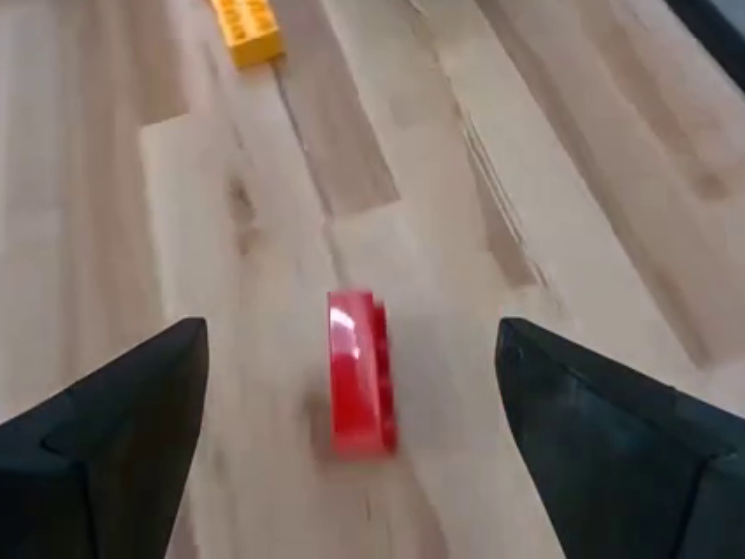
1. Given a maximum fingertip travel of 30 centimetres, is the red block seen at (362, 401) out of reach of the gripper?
No.
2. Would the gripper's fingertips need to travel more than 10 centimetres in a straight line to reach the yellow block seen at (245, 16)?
Yes.
